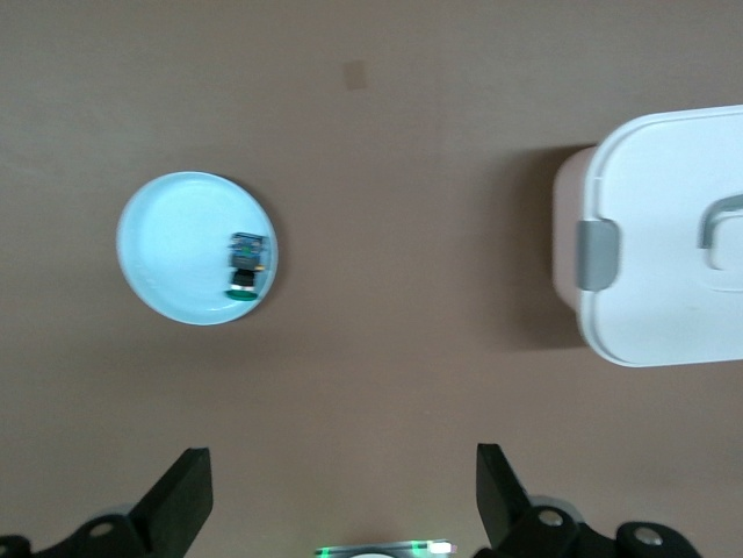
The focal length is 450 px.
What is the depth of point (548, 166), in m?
0.539
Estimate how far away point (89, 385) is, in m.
0.594
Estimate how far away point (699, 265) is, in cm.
41.1
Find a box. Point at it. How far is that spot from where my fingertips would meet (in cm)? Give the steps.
Where the fingertips would meet: pixel (346, 454), depth ≈ 16.4 cm
Box: pixel (662, 233), depth ≈ 40.2 cm
Forward = object depth - fingertip depth = 40.2 - 16.4 = 23.8 cm
Right of the fingertips ≈ 26.9 cm
Down from the fingertips ≈ -10.8 cm
Total distance = √(forward² + right² + down²) = √(23.8² + 26.9² + (-10.8)²) = 37.5 cm
